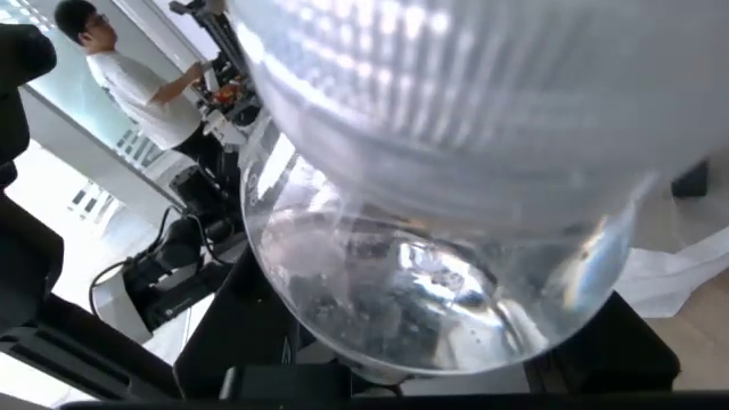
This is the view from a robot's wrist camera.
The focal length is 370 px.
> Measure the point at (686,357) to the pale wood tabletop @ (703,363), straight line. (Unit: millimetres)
approx. 13 mm
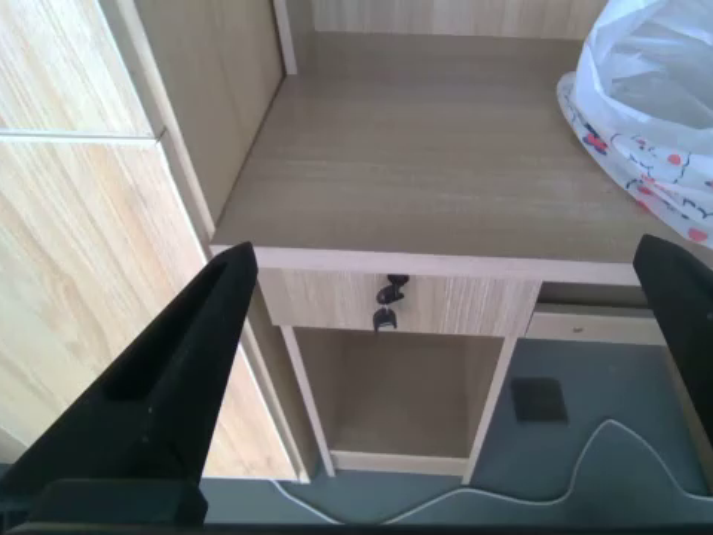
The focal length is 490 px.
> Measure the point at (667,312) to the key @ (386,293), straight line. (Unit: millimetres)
approx. 387 mm
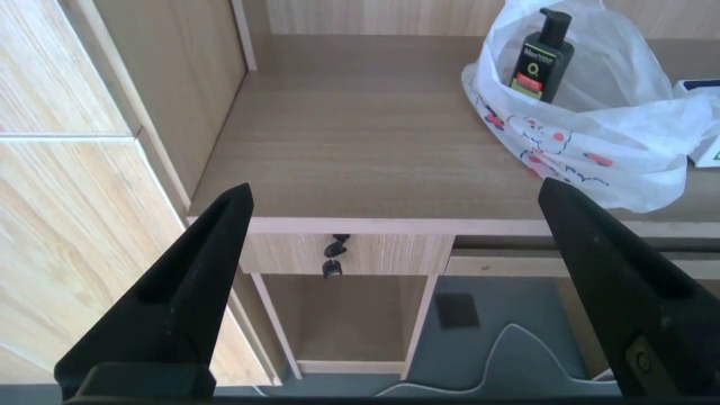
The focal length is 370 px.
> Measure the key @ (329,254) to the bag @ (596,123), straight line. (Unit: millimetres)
approx. 336 mm
